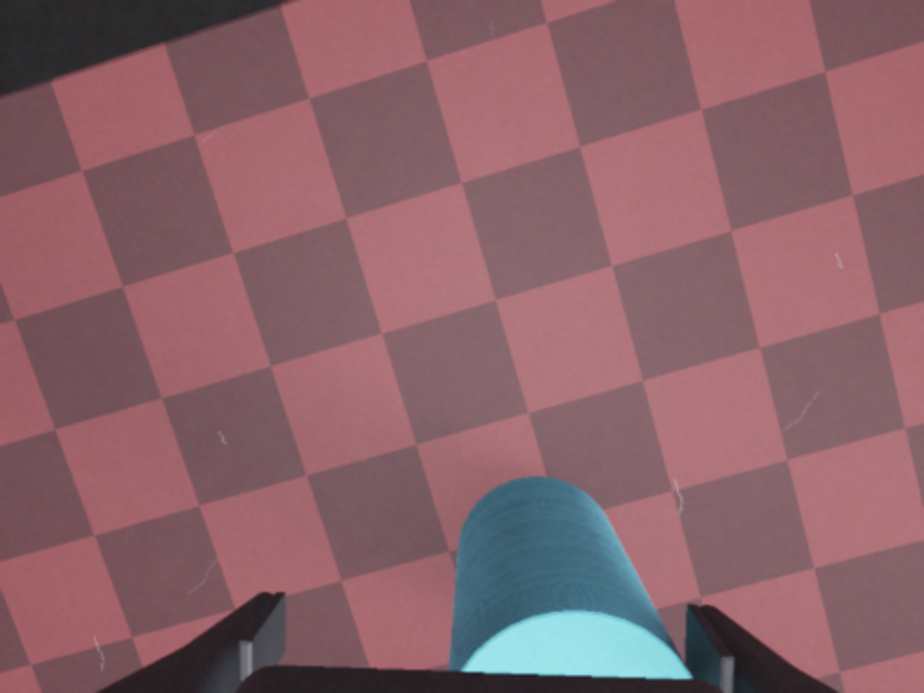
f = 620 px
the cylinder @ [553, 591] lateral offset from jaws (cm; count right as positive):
1.5
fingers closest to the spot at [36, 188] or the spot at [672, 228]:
spot at [672, 228]
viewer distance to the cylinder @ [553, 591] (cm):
13.3
